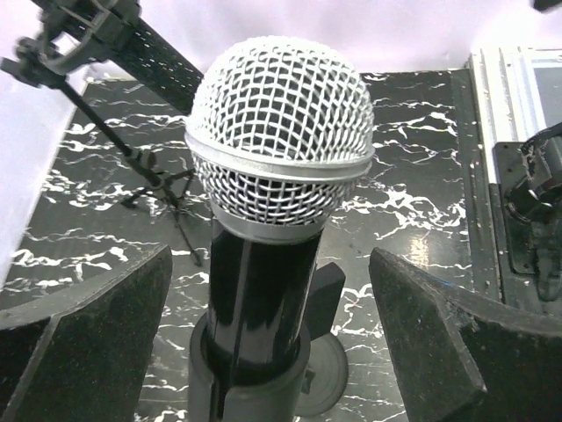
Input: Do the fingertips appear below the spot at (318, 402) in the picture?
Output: No
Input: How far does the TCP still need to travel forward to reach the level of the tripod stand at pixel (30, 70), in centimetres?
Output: 17.5 cm
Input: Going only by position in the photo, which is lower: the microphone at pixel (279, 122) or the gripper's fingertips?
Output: The gripper's fingertips
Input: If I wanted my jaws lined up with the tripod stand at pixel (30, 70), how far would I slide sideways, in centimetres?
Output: Left by 19.1 cm
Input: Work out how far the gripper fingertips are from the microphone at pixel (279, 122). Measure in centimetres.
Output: 8.1 cm
